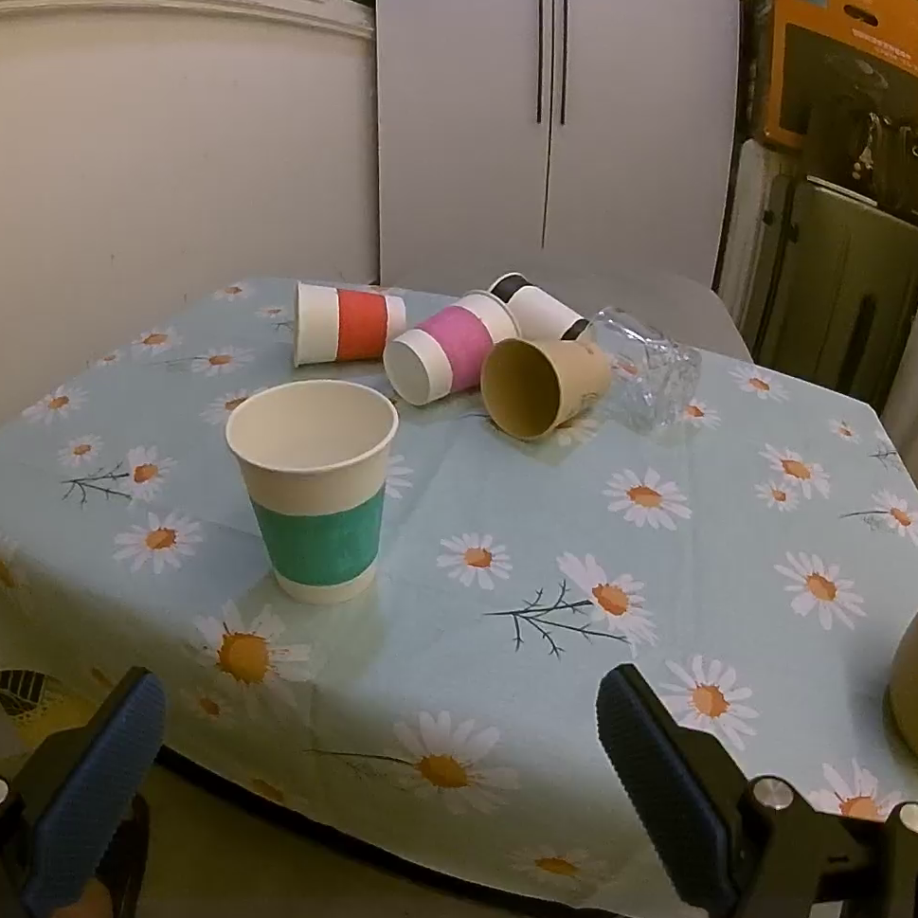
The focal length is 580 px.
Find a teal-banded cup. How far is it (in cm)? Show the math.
Location: (307, 443)
Edges: (287, 592), (318, 380)
Size in the image = √((318 - 287)² + (592 - 380)²) = 214 px
Physical size ≈ 10.5 cm
Depth = focal length · physical size / size in the image = 580 · 10.5 / 214 = 28.5 cm
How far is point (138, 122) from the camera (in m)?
0.749
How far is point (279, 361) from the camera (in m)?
0.506
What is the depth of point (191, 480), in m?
0.370
